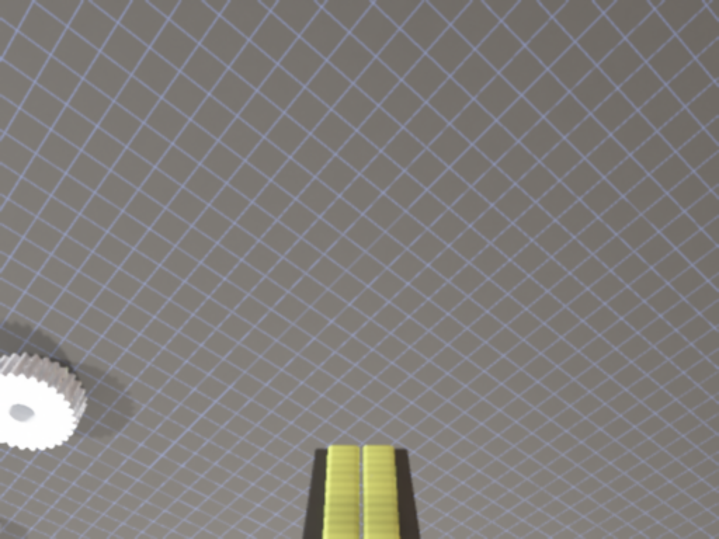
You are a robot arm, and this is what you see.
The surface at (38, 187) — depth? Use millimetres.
213 millimetres
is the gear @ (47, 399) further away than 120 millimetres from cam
yes
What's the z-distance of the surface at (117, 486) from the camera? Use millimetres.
293 millimetres
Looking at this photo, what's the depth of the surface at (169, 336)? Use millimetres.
247 millimetres
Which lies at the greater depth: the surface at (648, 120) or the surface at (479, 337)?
the surface at (479, 337)
